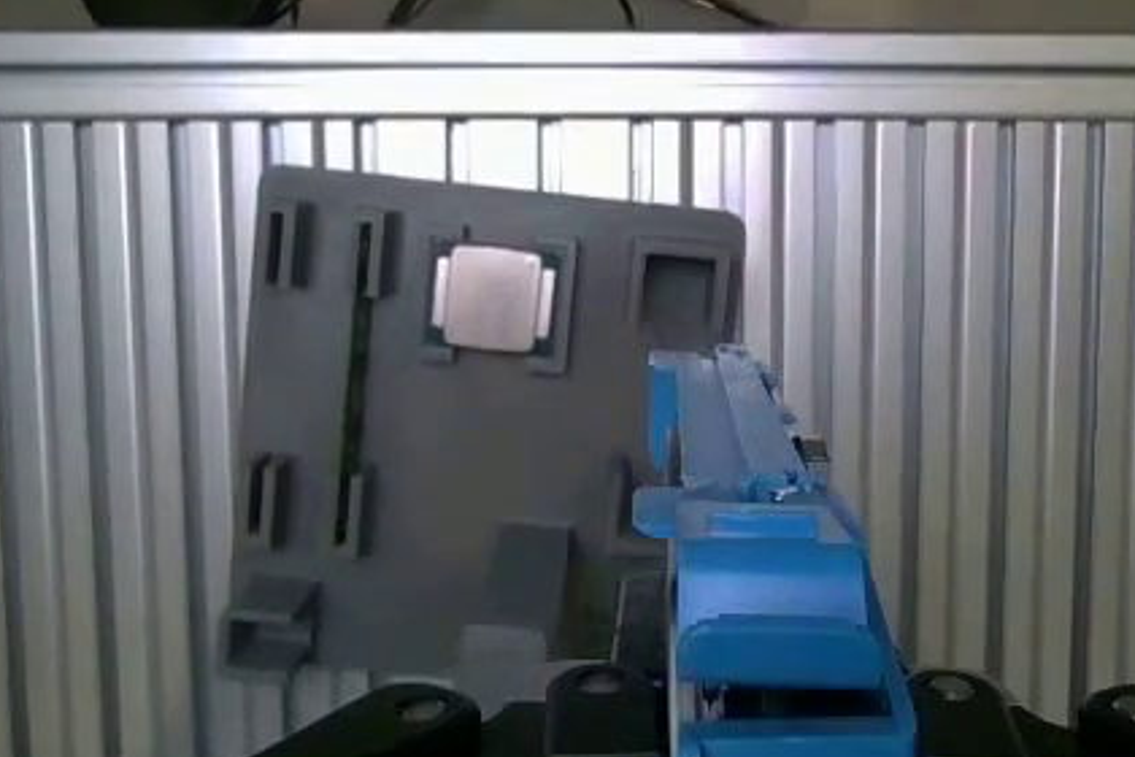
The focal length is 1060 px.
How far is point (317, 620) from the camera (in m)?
0.461
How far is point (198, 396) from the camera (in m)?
0.461
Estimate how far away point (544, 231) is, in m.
0.452
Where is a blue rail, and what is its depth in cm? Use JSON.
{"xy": [795, 725], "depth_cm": 9.4}
